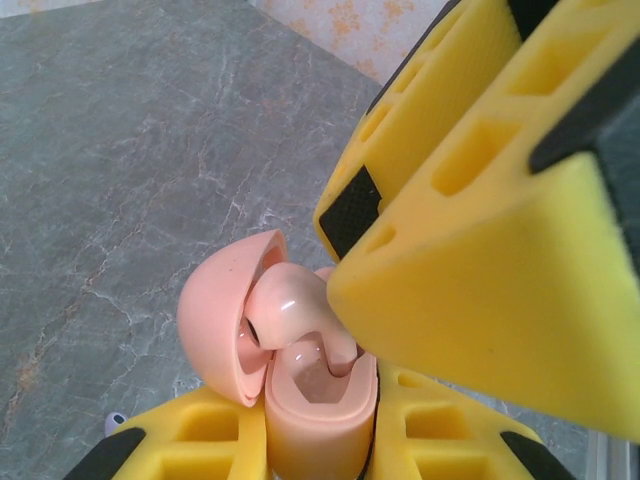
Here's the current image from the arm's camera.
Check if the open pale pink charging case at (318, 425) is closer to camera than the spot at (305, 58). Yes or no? Yes.
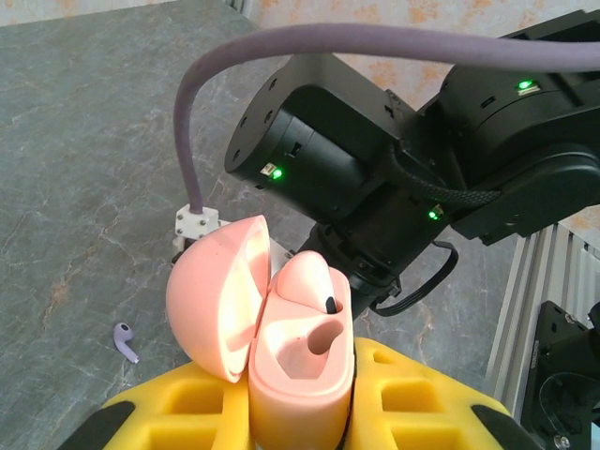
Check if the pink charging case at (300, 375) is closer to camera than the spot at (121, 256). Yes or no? Yes.
